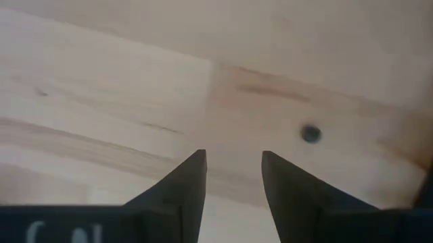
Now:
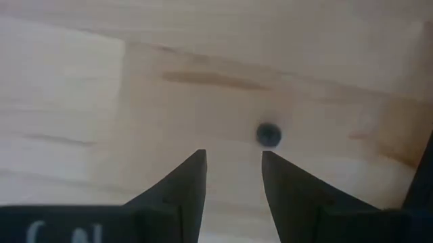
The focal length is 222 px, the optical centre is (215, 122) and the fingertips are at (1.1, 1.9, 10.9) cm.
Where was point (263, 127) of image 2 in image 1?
[306, 128]
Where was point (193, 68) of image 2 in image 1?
[260, 83]
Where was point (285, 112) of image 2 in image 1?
[325, 119]
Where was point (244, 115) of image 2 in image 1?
[293, 118]
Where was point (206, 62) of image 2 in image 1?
[269, 78]
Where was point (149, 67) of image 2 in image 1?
[227, 81]
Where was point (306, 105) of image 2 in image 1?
[341, 114]
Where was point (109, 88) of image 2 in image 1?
[197, 94]
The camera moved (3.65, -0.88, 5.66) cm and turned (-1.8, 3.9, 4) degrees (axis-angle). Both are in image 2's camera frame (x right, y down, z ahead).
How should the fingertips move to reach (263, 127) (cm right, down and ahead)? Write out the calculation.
Match in image 1: (306, 128)
Lens distortion: small
Without the rotation = (306, 128) rotated by (1.8, -3.9, -4) degrees = (289, 115)
Parallax in x = 289 - 263 = 26 px
Pixels from centre = 289 - 215 = 74 px
Depth = (focal length * move right - pixels from centre * move ahead) / parallax = (222 * 3.65 - 74 * 5.66) / 26 = (810.3 - 418.84) / 26 = 391.46 / 26 = 15.1 cm
Right of the camera = (x - centre x) * depth / focal length = (263 - 215) * 15.1 / 222 = 3.3 cm
Down from the camera = (y - centre y) * depth / focal length = (127 - 122) * 15.1 / 222 = 0.3 cm
From the fingertips = (right, down, depth) - fingertips = (3.3, 0.3, 15.1) - (1.1, 1.9, 10.9) = (2.2, -1.6, 4.2) cm
If I closed now, would that point be between the fingertips? no
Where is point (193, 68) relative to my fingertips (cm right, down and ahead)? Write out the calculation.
Match in image 1: (260, 83)
Lens distortion: small
Without the rotation = (260, 83) rotated by (1.8, -3.9, -4) degrees = (242, 74)
Parallax in x = 242 - 193 = 49 px
Pixels from centre = 242 - 215 = 27 px
Depth = (focal length * move right - pixels from centre * move ahead) / parallax = (222 * 3.65 - 27 * 5.66) / 49 = (810.3 - 152.82) / 49 = 657.48 / 49 = 13.4 cm
Right of the camera = (x - centre x) * depth / focal length = (193 - 215) * 13.4 / 222 = -1.3 cm
Down from the camera = (y - centre y) * depth / focal length = (68 - 122) * 13.4 / 222 = -3.3 cm
From the fingertips = (right, down, depth) - fingertips = (-1.3, -3.3, 13.4) - (1.1, 1.9, 10.9) = (-2.4, -5.2, 2.5) cm
If I closed now, would that point be between the fingertips? no
